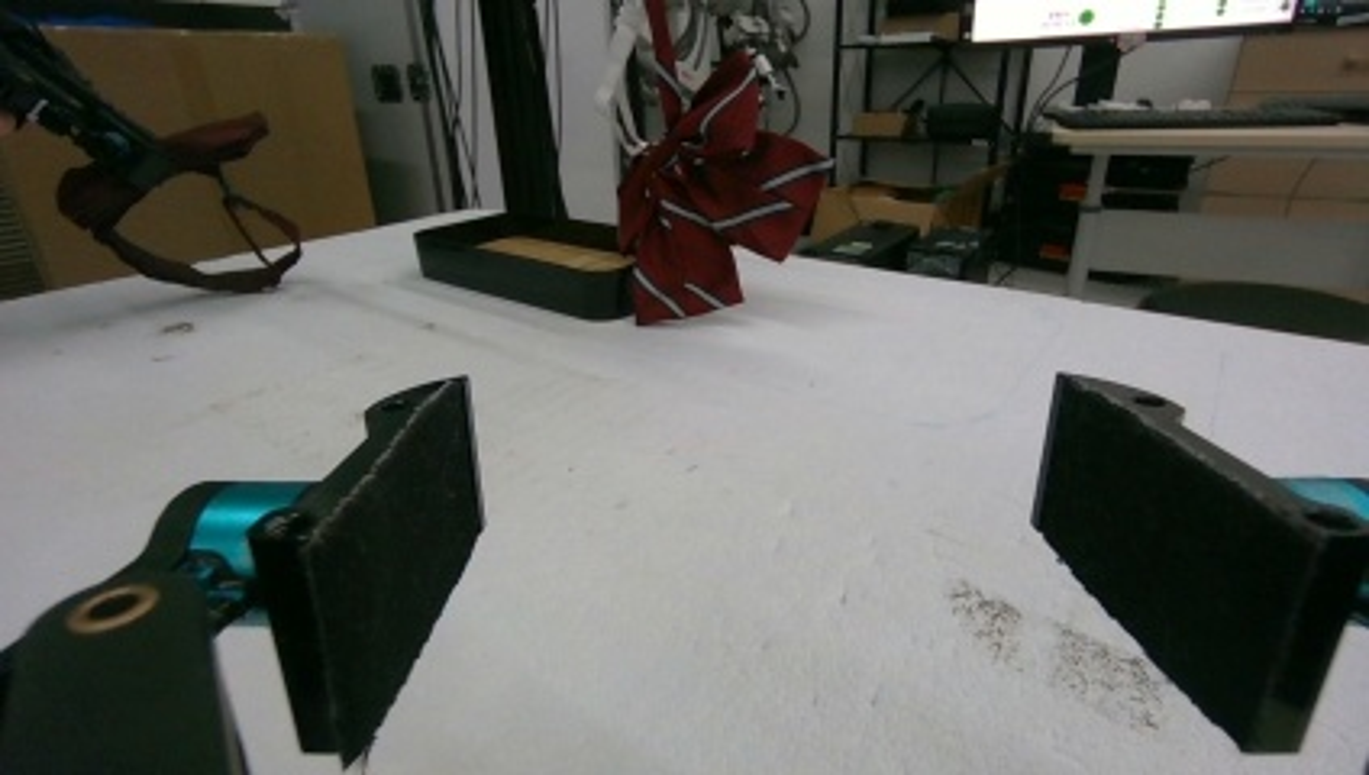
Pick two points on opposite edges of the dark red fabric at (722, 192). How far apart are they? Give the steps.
Physical size ≈ 13.7 cm
Opposite edges: (704, 311), (744, 52)
Size in the image = √((744 - 704)² + (311 - 52)²) = 262 px
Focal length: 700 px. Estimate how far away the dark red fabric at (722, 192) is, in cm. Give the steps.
Distance = focal length × physical size / size in the image = 700 × 13.7 / 262 = 36.6 cm
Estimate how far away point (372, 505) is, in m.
0.074
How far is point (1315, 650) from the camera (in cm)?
6.4
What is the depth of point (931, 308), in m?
0.411
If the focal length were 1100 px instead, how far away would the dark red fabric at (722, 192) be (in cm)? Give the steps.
Distance = focal length × physical size / size in the image = 1100 × 13.7 / 262 = 57.5 cm
